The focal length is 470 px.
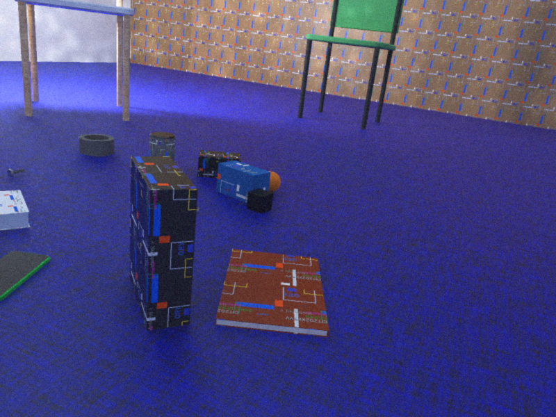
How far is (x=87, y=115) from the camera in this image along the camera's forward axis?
6.784 feet

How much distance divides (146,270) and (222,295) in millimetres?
151

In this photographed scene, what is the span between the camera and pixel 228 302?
2.407 feet

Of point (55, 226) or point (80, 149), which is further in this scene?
point (80, 149)

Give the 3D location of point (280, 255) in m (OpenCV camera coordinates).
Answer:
(0.005, 0.092, 0.918)

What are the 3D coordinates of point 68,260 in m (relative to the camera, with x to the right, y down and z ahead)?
(-0.367, 0.092, 0.824)

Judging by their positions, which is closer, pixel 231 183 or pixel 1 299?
pixel 1 299

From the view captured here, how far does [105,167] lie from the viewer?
4.510 ft

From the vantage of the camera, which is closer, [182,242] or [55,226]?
[182,242]

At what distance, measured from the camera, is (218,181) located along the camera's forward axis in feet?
4.16

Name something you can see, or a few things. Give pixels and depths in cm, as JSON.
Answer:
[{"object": "cube", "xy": [259, 201], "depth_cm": 115.1}, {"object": "box", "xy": [212, 162], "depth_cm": 138.0}]

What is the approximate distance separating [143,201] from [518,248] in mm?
921

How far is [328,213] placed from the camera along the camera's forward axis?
1.22 metres

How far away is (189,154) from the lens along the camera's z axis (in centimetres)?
162.8

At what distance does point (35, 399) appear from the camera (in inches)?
20.53

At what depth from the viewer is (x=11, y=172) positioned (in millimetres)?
1192

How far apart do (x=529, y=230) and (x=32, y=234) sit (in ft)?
3.99

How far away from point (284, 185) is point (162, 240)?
0.81 m
